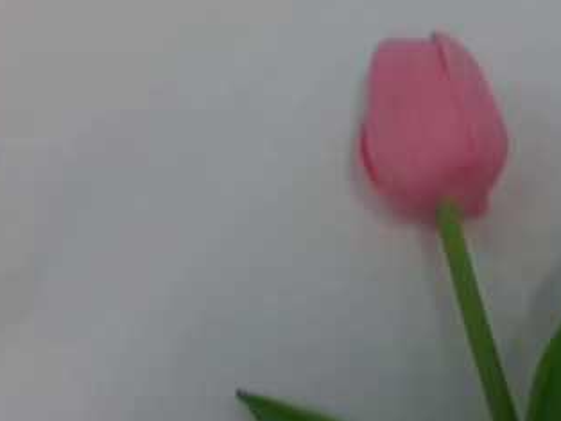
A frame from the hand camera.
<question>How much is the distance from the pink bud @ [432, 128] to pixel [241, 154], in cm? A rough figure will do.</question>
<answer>7 centimeters</answer>
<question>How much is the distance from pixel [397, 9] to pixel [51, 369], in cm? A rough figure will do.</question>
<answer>18 centimeters</answer>
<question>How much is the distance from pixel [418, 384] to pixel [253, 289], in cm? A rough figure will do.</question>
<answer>6 centimeters</answer>
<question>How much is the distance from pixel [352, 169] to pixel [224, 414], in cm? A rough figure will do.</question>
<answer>10 centimeters</answer>
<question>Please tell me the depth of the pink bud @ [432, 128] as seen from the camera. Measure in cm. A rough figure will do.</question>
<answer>Estimated at 37 centimeters.</answer>
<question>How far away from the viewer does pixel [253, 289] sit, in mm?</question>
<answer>388 millimeters.</answer>
